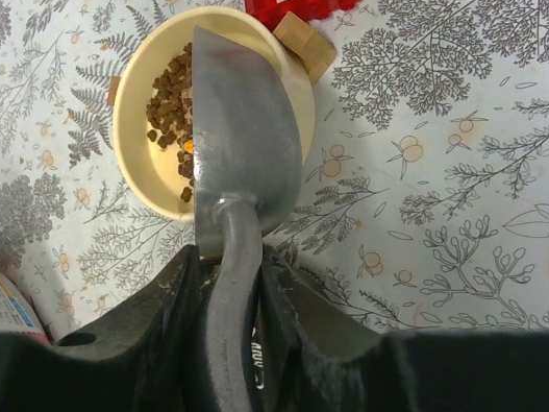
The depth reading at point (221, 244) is 0.145 m.
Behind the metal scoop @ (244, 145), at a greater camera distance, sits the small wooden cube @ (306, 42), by 0.097 m.
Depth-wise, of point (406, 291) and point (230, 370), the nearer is point (230, 370).
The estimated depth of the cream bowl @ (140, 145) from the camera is 0.300 m.
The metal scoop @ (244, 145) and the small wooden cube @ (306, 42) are 0.121 m apart.
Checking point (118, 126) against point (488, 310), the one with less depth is point (488, 310).
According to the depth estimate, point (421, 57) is 0.263 m from the camera.
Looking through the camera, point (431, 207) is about 0.259 m away.
